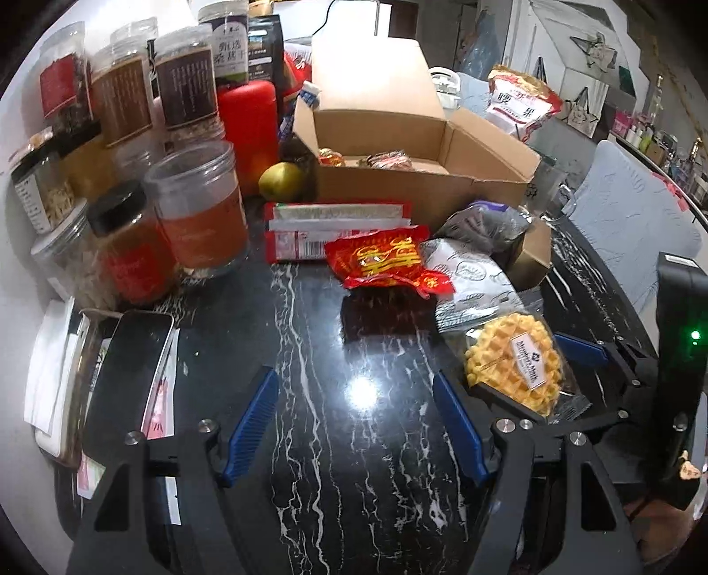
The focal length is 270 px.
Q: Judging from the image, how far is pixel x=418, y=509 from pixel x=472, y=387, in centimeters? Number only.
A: 8.8
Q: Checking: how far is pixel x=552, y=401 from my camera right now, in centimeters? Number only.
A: 15.8
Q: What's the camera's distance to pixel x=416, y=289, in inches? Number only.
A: 7.6
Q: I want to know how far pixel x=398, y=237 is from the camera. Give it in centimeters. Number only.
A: 23.9
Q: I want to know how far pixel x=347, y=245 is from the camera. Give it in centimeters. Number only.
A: 24.1
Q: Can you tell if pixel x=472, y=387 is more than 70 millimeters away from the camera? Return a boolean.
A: true
